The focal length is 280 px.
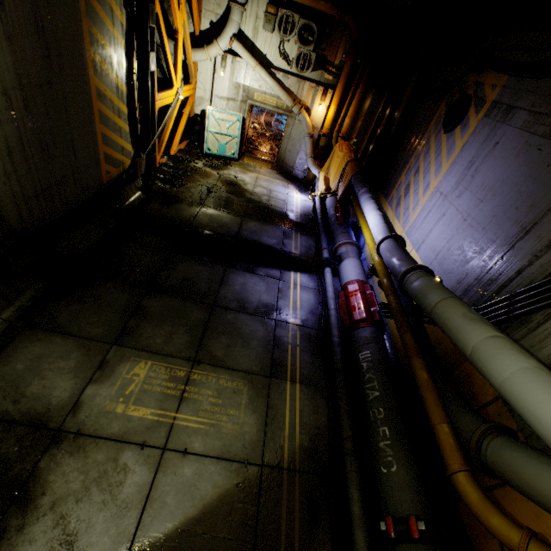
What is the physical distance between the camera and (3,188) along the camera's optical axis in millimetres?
4523

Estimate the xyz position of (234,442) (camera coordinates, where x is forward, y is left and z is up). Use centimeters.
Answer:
(440, 65, -267)

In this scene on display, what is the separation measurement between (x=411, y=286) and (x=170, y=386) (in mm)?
4485

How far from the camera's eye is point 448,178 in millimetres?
6355

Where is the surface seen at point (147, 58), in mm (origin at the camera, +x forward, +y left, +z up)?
(7906, 3669, 6214)

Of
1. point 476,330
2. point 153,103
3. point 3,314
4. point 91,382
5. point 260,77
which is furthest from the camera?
point 260,77

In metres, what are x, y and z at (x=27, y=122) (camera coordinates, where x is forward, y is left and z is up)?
(4.65, 4.19, 2.58)

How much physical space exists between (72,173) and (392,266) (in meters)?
7.08

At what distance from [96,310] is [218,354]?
8.48ft

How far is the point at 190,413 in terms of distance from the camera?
4547 millimetres

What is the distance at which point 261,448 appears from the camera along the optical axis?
4441 millimetres

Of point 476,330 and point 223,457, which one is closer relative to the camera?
point 476,330

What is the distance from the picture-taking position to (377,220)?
22.1 feet

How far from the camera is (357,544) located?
3645 millimetres

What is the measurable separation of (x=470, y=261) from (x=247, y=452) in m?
5.15

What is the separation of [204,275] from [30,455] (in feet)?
14.5

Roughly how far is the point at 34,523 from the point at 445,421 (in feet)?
16.9

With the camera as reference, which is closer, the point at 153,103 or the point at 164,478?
the point at 164,478

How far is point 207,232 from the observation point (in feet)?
28.0

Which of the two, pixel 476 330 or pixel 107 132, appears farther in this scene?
pixel 107 132

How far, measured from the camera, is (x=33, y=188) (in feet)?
16.8

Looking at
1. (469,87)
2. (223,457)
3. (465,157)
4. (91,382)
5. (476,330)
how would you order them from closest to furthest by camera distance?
(476,330) → (223,457) → (91,382) → (465,157) → (469,87)

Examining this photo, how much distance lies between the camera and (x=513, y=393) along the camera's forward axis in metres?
2.65
